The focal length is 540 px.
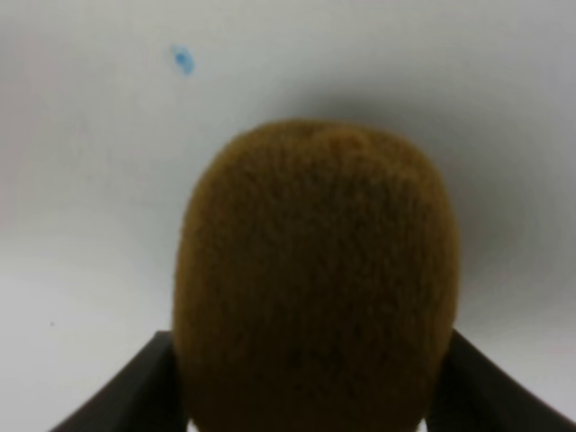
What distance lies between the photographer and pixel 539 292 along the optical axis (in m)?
0.137

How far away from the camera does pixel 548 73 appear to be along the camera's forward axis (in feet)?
0.384

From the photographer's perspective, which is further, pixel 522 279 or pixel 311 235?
pixel 522 279

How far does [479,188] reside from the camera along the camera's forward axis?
0.129 metres

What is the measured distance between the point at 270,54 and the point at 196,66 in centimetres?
1.7

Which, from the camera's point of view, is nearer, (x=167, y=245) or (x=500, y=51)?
(x=500, y=51)

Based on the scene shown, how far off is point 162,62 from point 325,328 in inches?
2.92

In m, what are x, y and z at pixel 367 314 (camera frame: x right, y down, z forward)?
(0.013, 0.016, 0.090)

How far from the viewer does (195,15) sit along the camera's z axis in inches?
4.77

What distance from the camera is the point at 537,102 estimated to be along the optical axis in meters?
0.120

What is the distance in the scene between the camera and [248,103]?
5.01 inches

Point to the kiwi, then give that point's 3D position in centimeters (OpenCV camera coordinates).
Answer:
(315, 271), at (0.5, 0.9, 9.0)

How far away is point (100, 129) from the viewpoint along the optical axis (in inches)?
5.27

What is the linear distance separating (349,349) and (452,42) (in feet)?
0.228

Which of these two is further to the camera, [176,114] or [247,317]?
[176,114]

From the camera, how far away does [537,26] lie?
0.372ft

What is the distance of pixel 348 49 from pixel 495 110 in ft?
0.115

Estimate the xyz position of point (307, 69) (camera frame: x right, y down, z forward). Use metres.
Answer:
(0.004, -0.034, 0.123)
